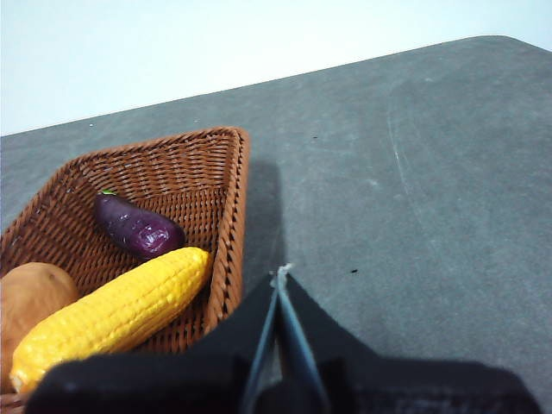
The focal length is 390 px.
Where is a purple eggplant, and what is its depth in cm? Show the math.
Pixel: (139, 228)
Opposite edges: (126, 250), (145, 210)
Size in pixels = sqrt((145 - 126)**2 + (250 - 210)**2) = 44 px
Actual size ~ 3.4 cm
Depth = focal length * actual size / size in pixels = 390 * 3.4 / 44 = 30.1 cm
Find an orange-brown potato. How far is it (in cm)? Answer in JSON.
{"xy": [26, 297], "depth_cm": 22.5}
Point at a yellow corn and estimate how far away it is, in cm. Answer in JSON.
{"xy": [108, 315], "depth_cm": 21.3}
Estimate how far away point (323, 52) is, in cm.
70.0
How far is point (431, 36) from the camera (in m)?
0.698
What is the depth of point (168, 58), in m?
0.685
